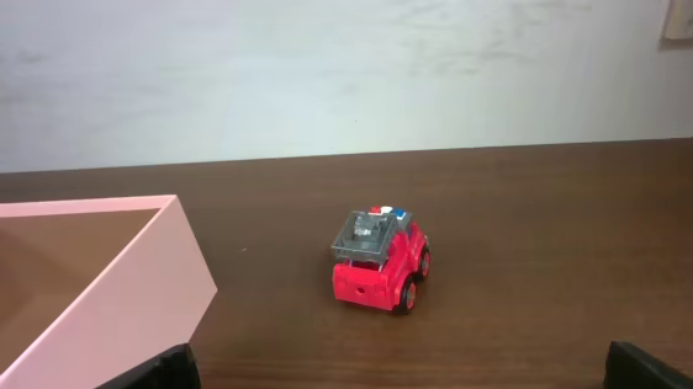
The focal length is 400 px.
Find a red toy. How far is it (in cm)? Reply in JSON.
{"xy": [382, 248], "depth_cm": 29.8}
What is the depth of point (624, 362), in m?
0.09
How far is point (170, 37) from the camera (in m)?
0.54
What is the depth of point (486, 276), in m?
0.36
